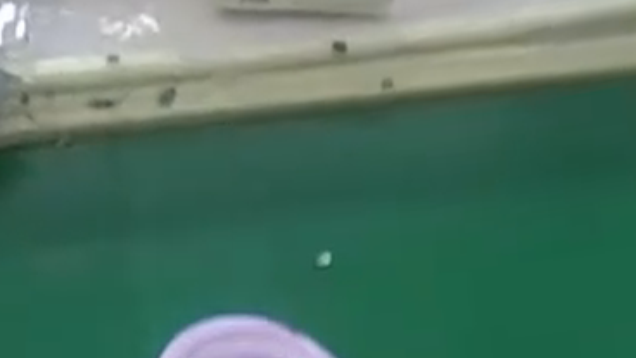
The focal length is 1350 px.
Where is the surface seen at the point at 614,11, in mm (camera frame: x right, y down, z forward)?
(176, -100, 803)

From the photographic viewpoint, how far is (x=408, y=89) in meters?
0.75

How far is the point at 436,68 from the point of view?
75.5 centimetres

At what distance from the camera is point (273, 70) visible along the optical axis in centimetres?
73.9

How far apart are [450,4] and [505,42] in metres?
0.04

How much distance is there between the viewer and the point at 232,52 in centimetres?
74.4

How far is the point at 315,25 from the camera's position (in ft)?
2.49

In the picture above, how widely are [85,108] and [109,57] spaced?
0.04m

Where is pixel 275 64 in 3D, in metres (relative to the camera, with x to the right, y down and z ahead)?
(-0.023, -0.063, 0.740)

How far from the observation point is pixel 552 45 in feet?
2.56

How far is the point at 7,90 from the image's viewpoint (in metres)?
0.71

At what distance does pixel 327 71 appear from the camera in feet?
2.44

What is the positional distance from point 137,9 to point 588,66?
0.26m

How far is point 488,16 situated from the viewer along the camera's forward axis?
784mm

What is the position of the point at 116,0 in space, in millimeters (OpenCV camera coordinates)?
(-116, -103, 775)

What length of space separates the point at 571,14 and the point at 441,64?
0.312 ft

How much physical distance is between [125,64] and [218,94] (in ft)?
0.17
